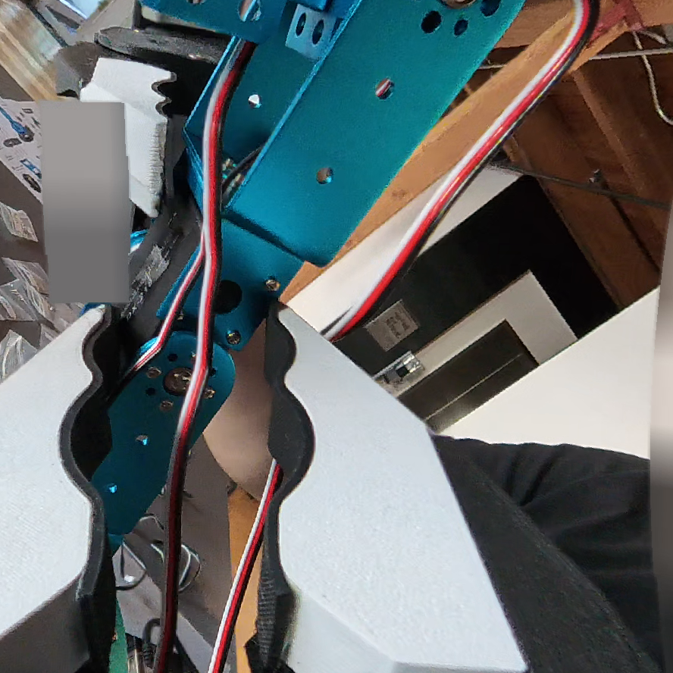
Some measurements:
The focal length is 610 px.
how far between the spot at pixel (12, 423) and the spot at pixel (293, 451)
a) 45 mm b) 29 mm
a
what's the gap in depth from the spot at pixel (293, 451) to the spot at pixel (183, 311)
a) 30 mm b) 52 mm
a
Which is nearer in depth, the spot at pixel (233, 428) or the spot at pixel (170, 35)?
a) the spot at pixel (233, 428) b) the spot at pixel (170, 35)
b
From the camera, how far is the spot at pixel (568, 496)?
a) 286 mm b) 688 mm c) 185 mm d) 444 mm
d
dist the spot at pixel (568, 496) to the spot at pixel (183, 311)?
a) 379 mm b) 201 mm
a
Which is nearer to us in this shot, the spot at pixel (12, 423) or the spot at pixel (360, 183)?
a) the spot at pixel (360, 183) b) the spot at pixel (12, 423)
b
